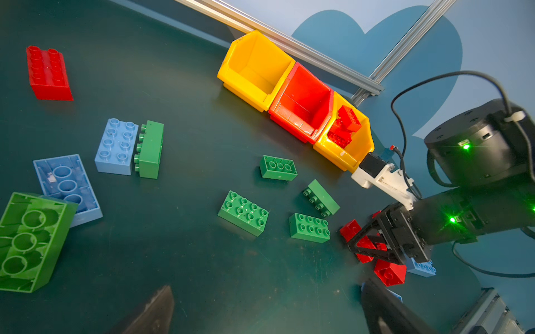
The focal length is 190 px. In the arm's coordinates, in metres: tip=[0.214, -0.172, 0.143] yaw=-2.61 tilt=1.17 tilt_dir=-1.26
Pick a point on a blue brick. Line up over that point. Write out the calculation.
Blue brick: pixel (116, 149)
Spot straight below the gripper: (199, 315)
Error right in the picture ≈ -0.126 m
Error up in the picture ≈ 0.144 m
Picture right, in the arm's axes = (cos(yaw), sin(yaw)) = (cos(-2.61), sin(-2.61)) = (-0.862, -0.507)
Picture up, in the arm's axes = (-sin(yaw), cos(yaw)) = (0.507, -0.862)
Move = error right × picture right + error up × picture up = -0.126 × (-0.862, -0.507) + 0.144 × (0.507, -0.862) = (0.182, -0.060) m
New position = tip + move = (0.214, -0.172) + (0.182, -0.060) = (0.396, -0.232) m
Length of the move = √(0.182² + (-0.060)²) = 0.192 m
Already lined up (within 0.02 m)? 0.192 ≥ 0.02, so no
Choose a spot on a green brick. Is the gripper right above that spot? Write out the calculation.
Green brick: pixel (240, 211)
Spot straight below the gripper: (199, 315)
Error right in the picture ≈ 0.028 m
Error up in the picture ≈ 0.105 m
Picture right, in the arm's axes = (cos(yaw), sin(yaw)) = (cos(-2.61), sin(-2.61)) = (-0.862, -0.507)
Picture up, in the arm's axes = (-sin(yaw), cos(yaw)) = (0.507, -0.862)
Move = error right × picture right + error up × picture up = 0.028 × (-0.862, -0.507) + 0.105 × (0.507, -0.862) = (0.029, -0.105) m
New position = tip + move = (0.214, -0.172) + (0.029, -0.105) = (0.243, -0.277) m
Length of the move = √(0.029² + (-0.105)²) = 0.109 m
Lined up (within 0.02 m)? 0.109 ≥ 0.02, so no
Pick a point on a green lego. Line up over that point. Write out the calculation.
Green lego: pixel (151, 134)
Spot straight below the gripper: (199, 315)
Error right in the picture ≈ -0.099 m
Error up in the picture ≈ 0.169 m
Picture right, in the arm's axes = (cos(yaw), sin(yaw)) = (cos(-2.61), sin(-2.61)) = (-0.862, -0.507)
Picture up, in the arm's axes = (-sin(yaw), cos(yaw)) = (0.507, -0.862)
Move = error right × picture right + error up × picture up = -0.099 × (-0.862, -0.507) + 0.169 × (0.507, -0.862) = (0.171, -0.095) m
New position = tip + move = (0.214, -0.172) + (0.171, -0.095) = (0.385, -0.267) m
Length of the move = √(0.171² + (-0.095)²) = 0.196 m
Already lined up (within 0.02 m)? 0.196 ≥ 0.02, so no
